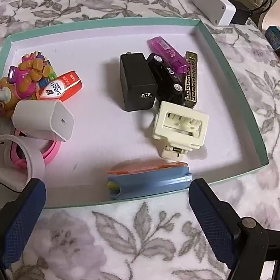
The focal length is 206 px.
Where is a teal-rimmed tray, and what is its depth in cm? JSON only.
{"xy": [227, 71], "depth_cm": 22.6}
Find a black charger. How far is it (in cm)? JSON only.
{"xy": [137, 86], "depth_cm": 18.7}
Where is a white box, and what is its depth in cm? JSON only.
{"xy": [212, 1], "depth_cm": 29.0}
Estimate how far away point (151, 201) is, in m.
0.18
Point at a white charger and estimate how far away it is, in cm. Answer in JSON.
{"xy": [46, 120], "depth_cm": 15.3}
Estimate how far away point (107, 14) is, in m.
0.31
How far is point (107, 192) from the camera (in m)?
0.18
